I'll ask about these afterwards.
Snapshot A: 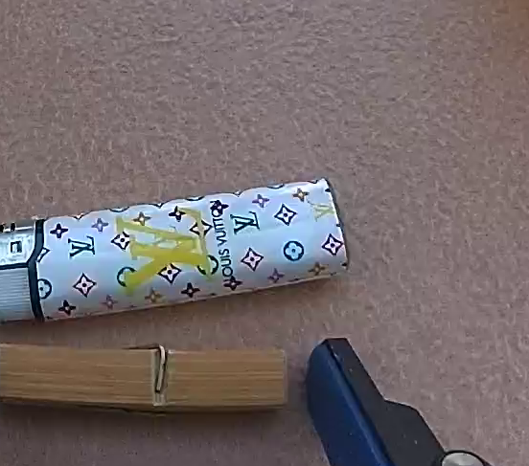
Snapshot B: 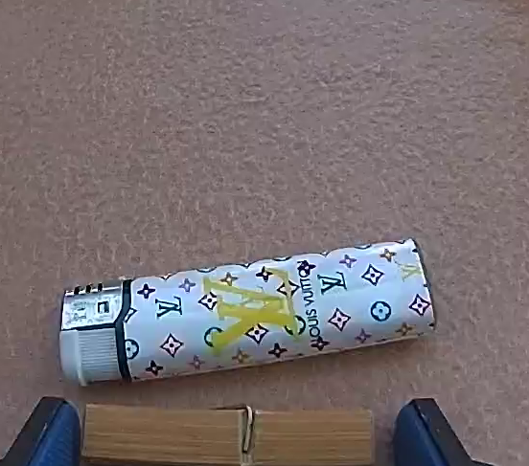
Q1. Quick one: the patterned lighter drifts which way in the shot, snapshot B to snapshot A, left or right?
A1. left

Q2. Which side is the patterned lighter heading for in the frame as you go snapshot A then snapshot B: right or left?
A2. right

